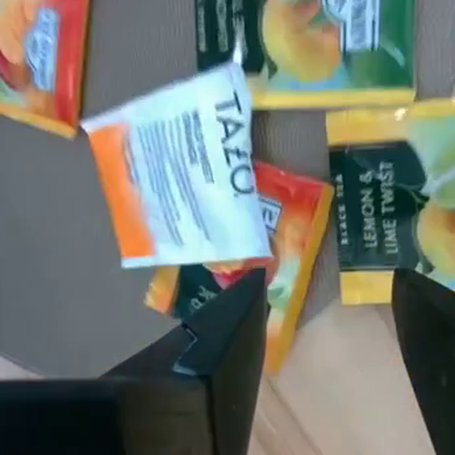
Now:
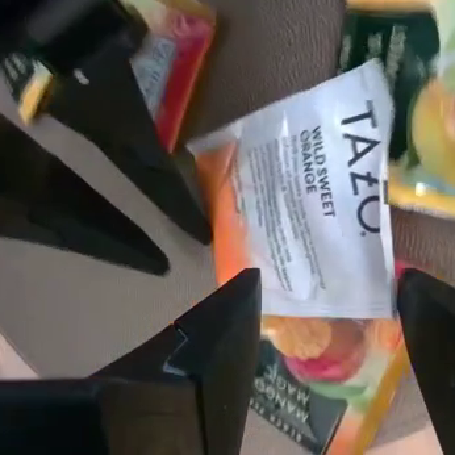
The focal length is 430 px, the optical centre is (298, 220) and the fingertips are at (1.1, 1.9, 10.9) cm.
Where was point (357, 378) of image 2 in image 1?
[274, 283]
